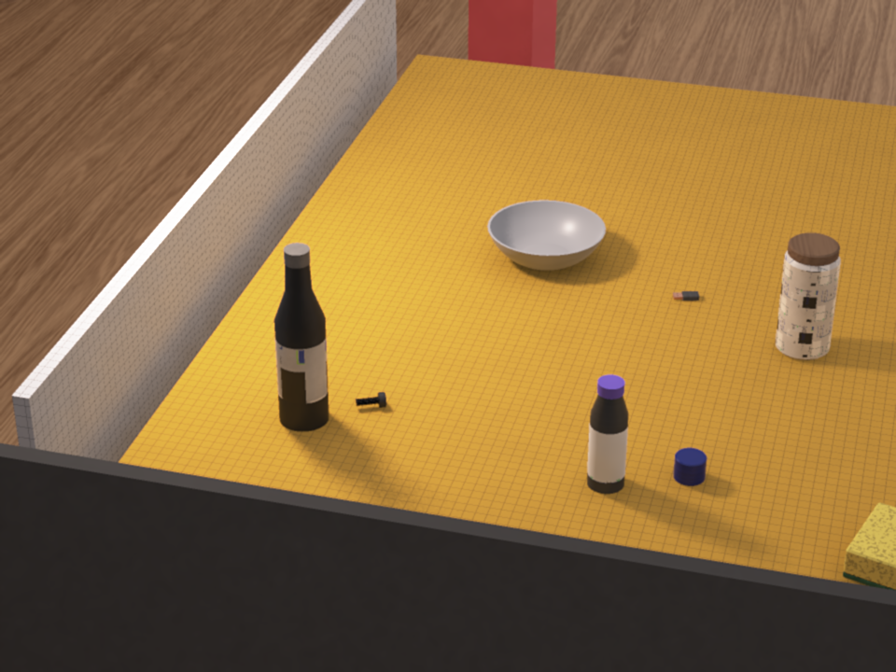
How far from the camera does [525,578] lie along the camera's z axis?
1.659 metres

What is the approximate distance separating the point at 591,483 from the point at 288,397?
372 millimetres

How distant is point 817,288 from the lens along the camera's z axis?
2320 millimetres

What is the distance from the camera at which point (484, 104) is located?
10.008ft

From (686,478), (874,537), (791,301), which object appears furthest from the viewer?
(791,301)

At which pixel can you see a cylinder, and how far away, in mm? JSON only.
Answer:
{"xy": [690, 467], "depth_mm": 2134}

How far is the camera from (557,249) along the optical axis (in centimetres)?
262.2

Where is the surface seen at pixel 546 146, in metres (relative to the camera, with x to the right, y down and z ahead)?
(0.152, -0.294, 2.916)

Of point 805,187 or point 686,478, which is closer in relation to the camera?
point 686,478

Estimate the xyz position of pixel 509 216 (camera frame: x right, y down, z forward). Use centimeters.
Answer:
(8.6, -16.8, 263.9)

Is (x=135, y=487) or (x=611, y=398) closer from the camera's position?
(x=135, y=487)

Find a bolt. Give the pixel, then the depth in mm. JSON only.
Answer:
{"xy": [373, 400], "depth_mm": 2280}

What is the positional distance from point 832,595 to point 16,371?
8.813 ft

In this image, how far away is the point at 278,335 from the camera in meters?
2.187

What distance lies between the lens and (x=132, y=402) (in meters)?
2.311

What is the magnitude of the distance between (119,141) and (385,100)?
201.4 centimetres

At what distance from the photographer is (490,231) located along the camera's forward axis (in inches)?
101.48

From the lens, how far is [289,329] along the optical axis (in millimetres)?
2171

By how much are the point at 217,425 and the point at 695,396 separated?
582 mm
